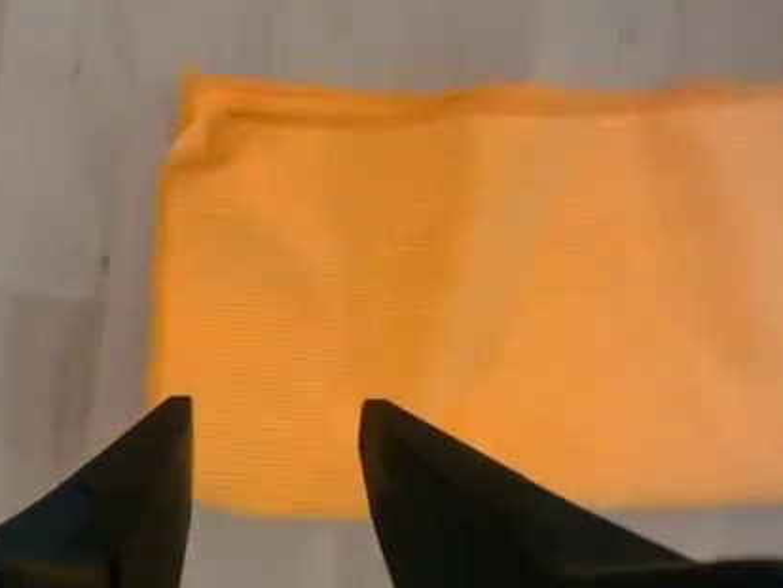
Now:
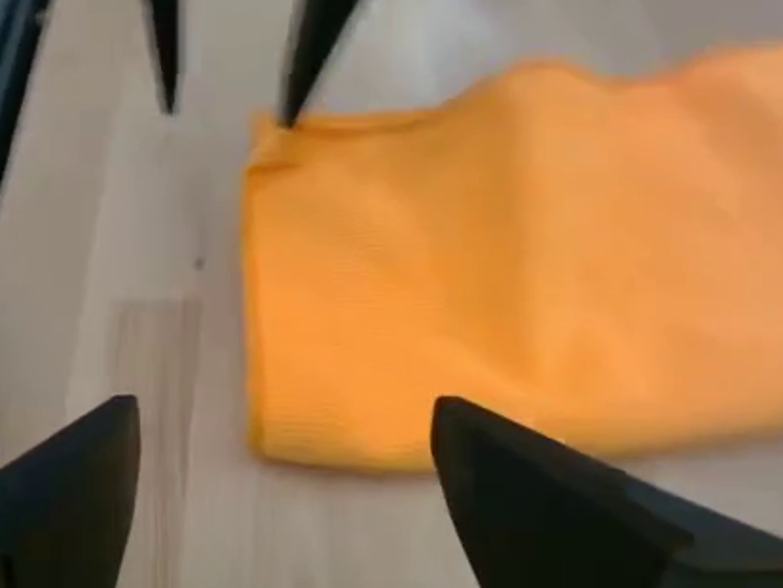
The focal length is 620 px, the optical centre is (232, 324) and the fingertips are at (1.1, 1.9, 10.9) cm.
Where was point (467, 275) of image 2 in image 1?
[384, 319]
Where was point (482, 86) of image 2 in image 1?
[450, 89]
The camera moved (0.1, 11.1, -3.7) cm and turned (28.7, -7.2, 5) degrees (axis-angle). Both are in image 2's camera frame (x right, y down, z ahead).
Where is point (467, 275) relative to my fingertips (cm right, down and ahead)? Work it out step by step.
Same point in image 1: (384, 319)
Lens distortion: small
Without the rotation = (384, 319) rotated by (-28.7, 7.2, -5) degrees = (512, 644)
Shift in y = 644 - 275 = 369 px
Pixels from centre = 644 - 324 = 320 px
Depth = (focal length * move down - pixels from centre * move ahead) / shift = (620 * 11.1 - 320 * (-3.7)) / 369 = (6882 - (-1184)) / 369 = 8066 / 369 = 21.9 cm
Right of the camera = (x - centre x) * depth / focal length = (467 - 232) * 21.9 / 620 = 8.3 cm
Down from the camera = (y - centre y) * depth / focal length = (275 - 324) * 21.9 / 620 = -1.7 cm
Offset = (right, down, depth) - fingertips = (8.3, -1.7, 21.9) - (1.1, 1.9, 10.9) = (7.2, -3.6, 11.0) cm
Is that point where the fingertips would close? no
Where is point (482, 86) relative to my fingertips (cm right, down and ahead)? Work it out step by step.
Same point in image 1: (450, 89)
Lens distortion: small
Without the rotation = (450, 89) rotated by (-28.7, 7.2, -5) degrees = (518, 386)
Shift in y = 386 - 86 = 300 px
Pixels from centre = 386 - 324 = 62 px
Depth = (focal length * move down - pixels from centre * move ahead) / shift = (620 * 11.1 - 62 * (-3.7)) / 300 = (6882 - (-229.4)) / 300 = 7111.4 / 300 = 23.7 cm
Right of the camera = (x - centre x) * depth / focal length = (482 - 232) * 23.7 / 620 = 9.6 cm
Down from the camera = (y - centre y) * depth / focal length = (86 - 324) * 23.7 / 620 = -9.1 cm
Offset = (right, down, depth) - fingertips = (9.6, -9.1, 23.7) - (1.1, 1.9, 10.9) = (8.5, -11.0, 12.8) cm
Is that point where the fingertips would close? no
